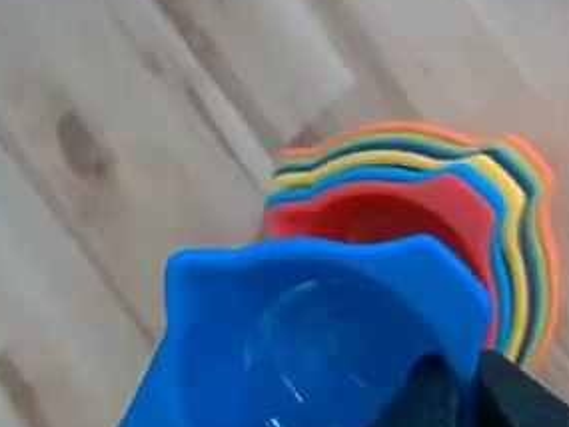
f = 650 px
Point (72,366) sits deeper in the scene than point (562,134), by 10.4 centimeters.
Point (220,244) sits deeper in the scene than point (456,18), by 5.0 centimeters.
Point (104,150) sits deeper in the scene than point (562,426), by 21.3 centimeters.
